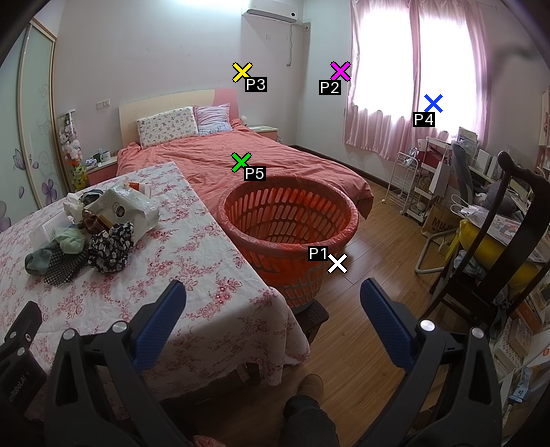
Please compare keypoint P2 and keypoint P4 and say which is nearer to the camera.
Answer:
Keypoint P4
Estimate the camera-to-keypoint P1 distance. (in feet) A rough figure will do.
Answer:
About 4 feet
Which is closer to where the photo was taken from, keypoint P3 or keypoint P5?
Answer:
Keypoint P5
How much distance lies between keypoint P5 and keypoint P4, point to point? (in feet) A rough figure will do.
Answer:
About 7 feet
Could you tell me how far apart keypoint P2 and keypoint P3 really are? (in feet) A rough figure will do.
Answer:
About 4 feet
